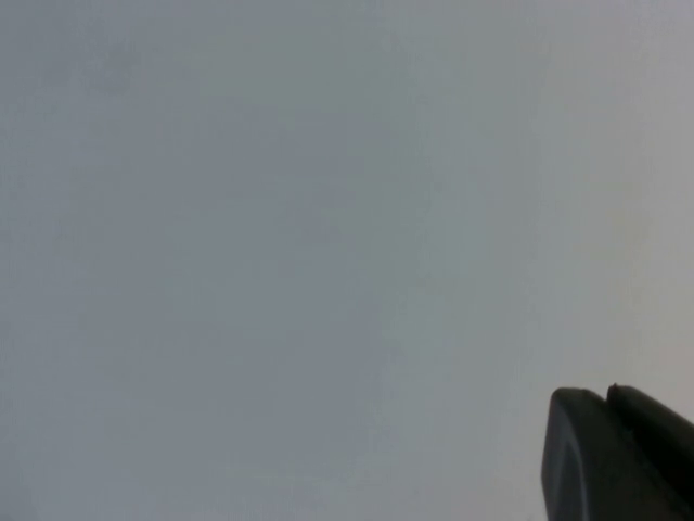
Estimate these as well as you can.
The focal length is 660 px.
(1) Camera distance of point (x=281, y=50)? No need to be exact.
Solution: approx. 0.33 metres
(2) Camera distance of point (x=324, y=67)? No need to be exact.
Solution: approx. 0.34 metres
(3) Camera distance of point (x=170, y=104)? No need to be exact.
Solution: approx. 0.34 metres
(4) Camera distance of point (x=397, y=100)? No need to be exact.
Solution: approx. 0.34 metres
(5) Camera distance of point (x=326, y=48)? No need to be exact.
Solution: approx. 0.33 metres
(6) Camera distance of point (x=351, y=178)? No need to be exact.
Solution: approx. 0.35 metres
